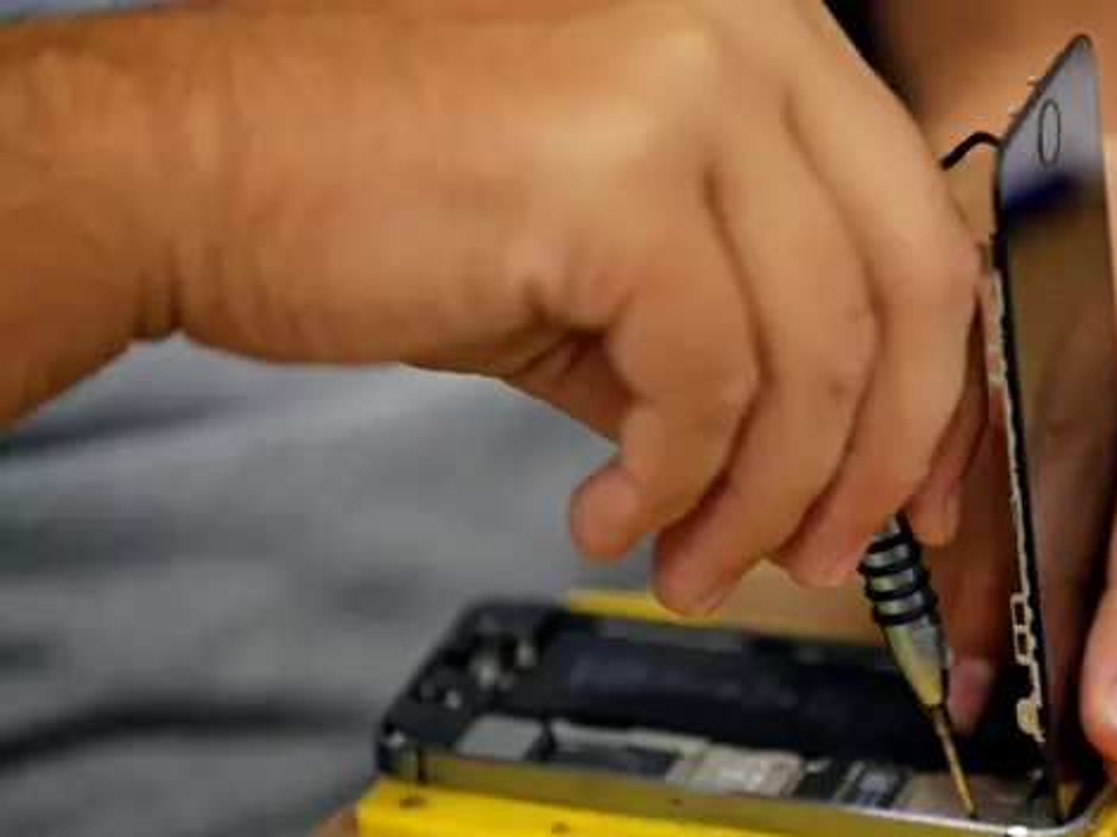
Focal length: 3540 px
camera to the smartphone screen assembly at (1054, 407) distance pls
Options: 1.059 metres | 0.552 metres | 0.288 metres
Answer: 0.552 metres
